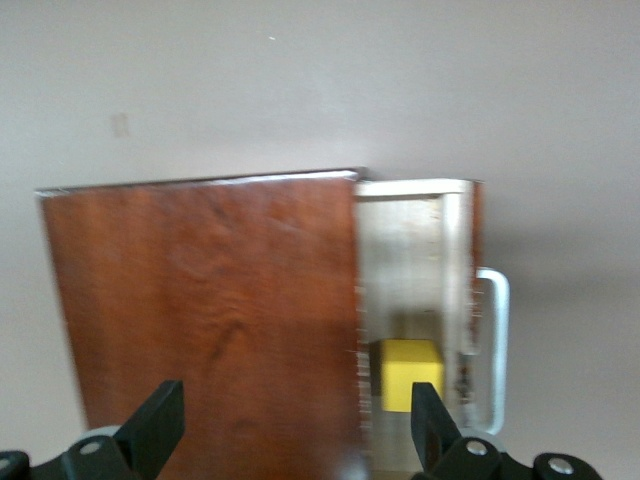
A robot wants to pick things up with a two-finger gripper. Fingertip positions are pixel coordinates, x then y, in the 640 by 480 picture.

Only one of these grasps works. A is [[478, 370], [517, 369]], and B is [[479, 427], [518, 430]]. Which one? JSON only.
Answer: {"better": "A", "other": "off_balance"}

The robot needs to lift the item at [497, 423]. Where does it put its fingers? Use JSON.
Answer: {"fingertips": [[486, 362], [510, 363]]}

